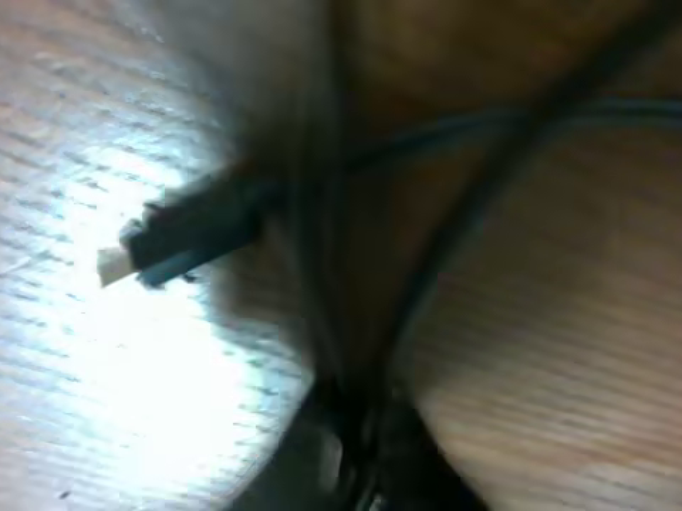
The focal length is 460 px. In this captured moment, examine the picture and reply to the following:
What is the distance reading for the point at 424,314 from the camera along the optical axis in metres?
0.090

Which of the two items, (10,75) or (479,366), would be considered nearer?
(10,75)

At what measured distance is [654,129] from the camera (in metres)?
0.078

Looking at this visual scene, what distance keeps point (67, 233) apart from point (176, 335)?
2.7cm

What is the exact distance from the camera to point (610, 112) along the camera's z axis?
7.7 cm

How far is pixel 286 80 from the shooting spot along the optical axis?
2.83 inches

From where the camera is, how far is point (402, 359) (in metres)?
0.094

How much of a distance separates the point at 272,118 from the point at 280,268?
0.087 feet

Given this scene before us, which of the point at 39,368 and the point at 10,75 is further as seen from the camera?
the point at 39,368

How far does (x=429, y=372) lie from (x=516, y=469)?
3.8 cm

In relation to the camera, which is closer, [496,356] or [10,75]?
[10,75]

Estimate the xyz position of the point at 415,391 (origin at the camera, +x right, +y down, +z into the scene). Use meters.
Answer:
(0.016, 0.029, 0.098)

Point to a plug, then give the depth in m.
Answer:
(183, 242), 0.079 m

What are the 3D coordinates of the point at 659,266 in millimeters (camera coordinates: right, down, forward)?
(63, 2, 89)

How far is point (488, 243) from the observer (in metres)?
0.085

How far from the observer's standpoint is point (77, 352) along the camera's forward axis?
0.089 m

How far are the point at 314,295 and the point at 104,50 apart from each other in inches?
2.06

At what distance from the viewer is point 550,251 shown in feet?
0.285
